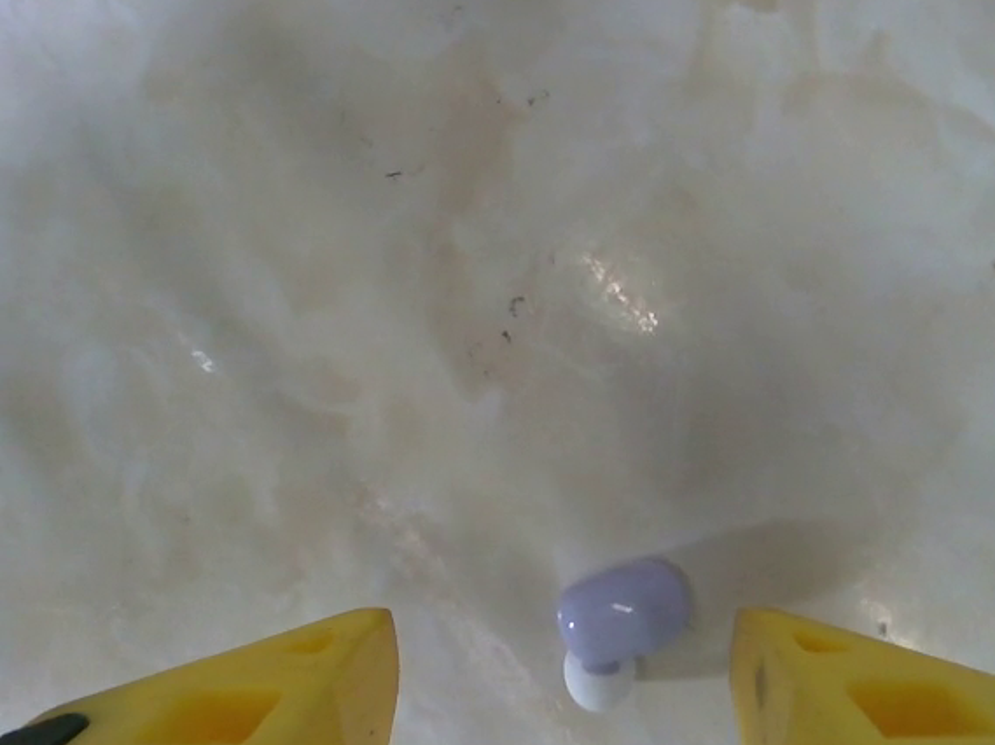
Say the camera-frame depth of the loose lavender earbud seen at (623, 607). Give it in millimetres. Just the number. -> 122
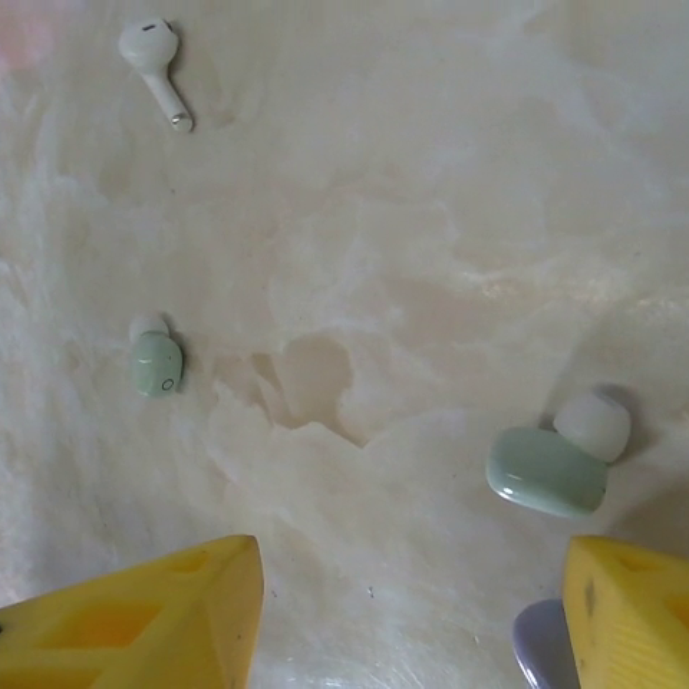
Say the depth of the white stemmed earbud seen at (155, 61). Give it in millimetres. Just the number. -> 162
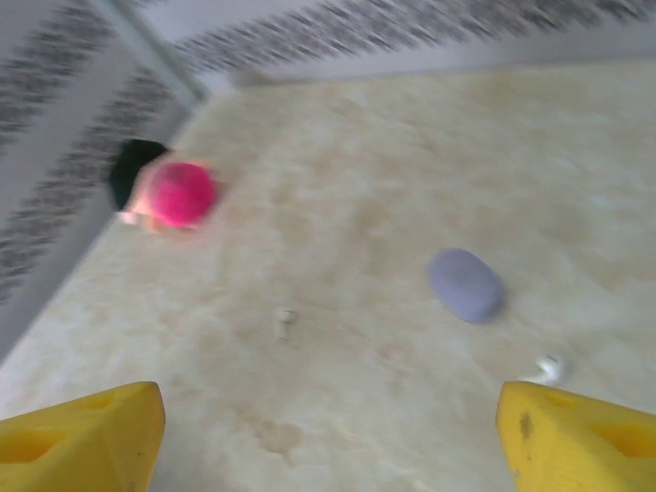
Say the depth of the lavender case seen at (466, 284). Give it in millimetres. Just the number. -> 290
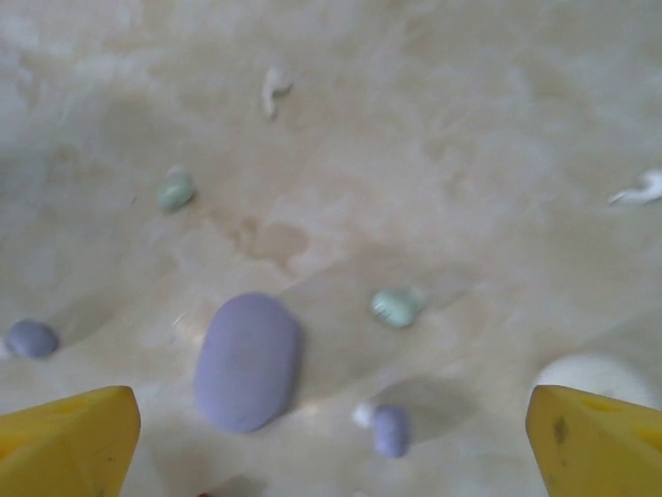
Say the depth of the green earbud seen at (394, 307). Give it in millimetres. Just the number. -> 189
